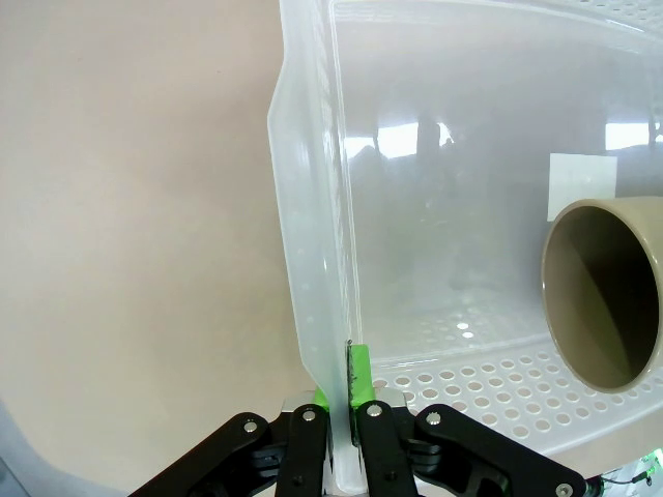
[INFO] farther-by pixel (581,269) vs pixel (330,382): 57 mm.
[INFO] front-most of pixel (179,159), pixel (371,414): Pixel (371,414).
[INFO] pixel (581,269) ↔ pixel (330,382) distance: 144 mm.
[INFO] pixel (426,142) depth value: 173 mm.
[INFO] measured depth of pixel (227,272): 213 mm.
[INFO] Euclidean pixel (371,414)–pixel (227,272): 140 mm.
